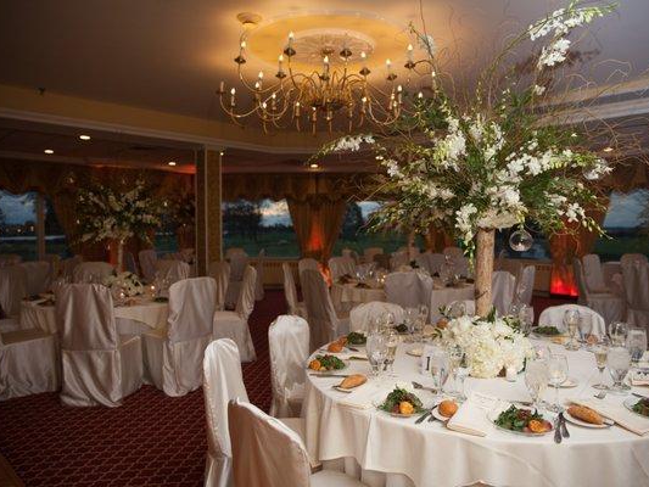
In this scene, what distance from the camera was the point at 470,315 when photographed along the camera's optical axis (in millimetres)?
3044

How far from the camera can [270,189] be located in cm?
1273

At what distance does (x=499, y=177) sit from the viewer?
245 cm

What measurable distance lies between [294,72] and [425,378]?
152 inches

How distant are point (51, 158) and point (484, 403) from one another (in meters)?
10.7

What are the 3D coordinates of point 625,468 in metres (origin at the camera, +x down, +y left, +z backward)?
(0.82, -1.10, -1.87)

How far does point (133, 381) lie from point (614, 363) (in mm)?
4205

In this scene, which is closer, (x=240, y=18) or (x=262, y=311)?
(x=240, y=18)

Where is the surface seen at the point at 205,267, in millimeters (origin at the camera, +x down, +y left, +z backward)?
(392, 1967, -8527)

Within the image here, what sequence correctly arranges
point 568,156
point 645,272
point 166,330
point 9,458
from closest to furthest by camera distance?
point 568,156, point 9,458, point 166,330, point 645,272

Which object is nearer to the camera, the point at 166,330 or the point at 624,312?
the point at 166,330

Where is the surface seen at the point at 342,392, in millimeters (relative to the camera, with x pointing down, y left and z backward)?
(700, -86, -2419)

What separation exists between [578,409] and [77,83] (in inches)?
230

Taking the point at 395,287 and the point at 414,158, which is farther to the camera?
the point at 395,287

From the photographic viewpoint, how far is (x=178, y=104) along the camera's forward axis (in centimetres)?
686

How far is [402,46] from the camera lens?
15.1 ft

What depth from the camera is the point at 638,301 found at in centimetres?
640

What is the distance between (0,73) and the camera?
5.40m

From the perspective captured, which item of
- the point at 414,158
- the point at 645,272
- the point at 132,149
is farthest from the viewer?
the point at 132,149

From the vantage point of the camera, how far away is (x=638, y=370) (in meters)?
2.68

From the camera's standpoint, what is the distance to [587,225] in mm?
2592

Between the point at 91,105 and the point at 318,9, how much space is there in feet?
13.3

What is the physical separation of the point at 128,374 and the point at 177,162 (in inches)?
290
